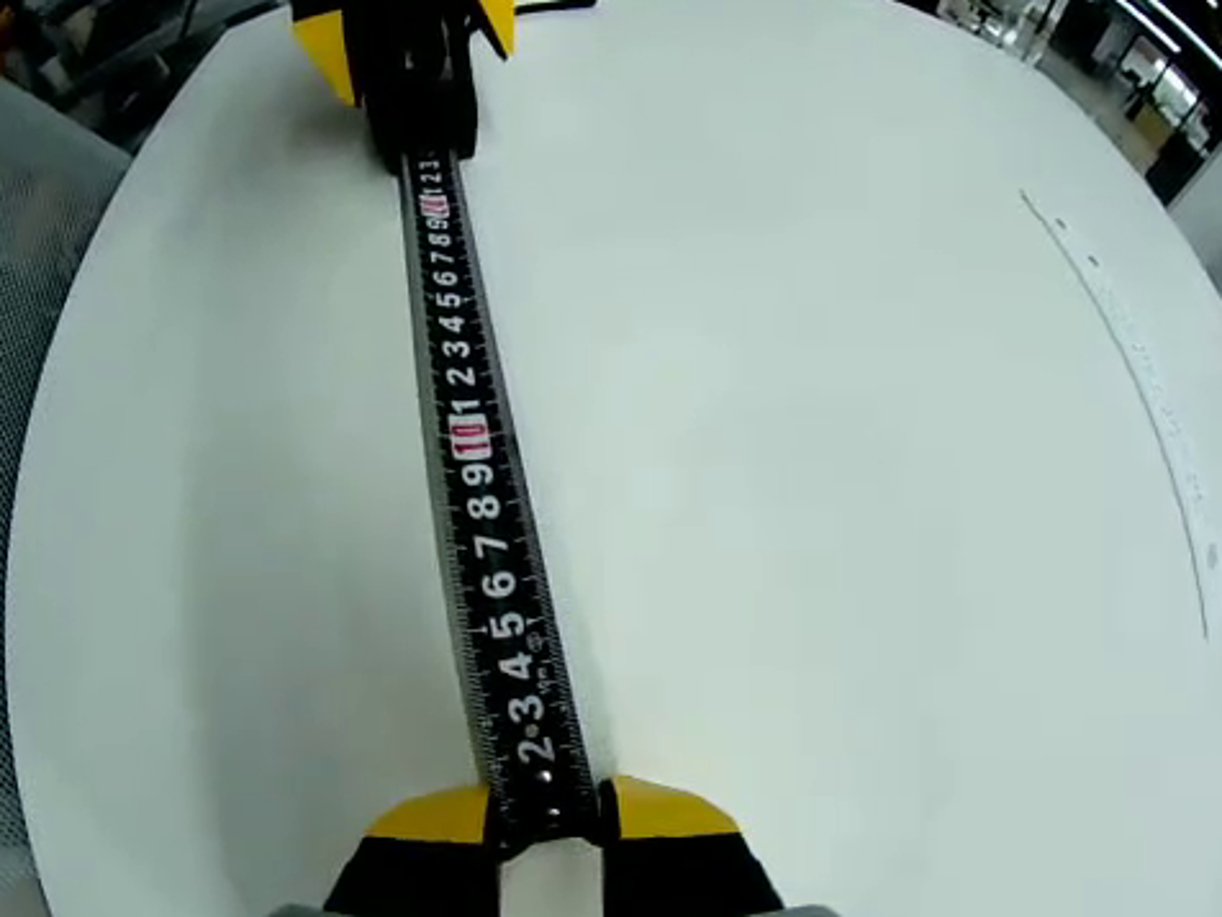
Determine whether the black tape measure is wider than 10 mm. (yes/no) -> Yes.
